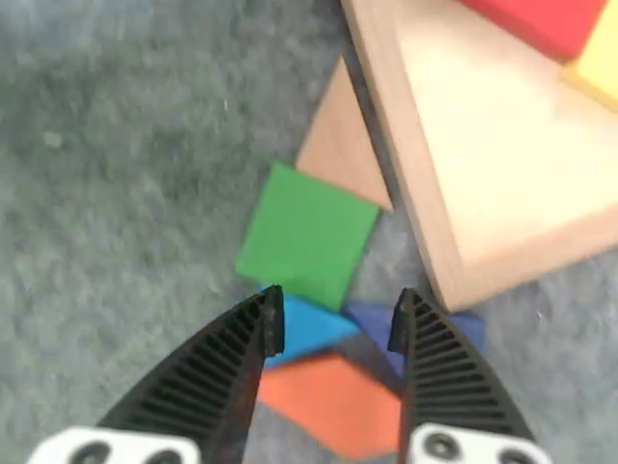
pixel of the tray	[398, 145]
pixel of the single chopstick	Not visible
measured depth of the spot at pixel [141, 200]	140 mm
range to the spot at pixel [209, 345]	101 mm
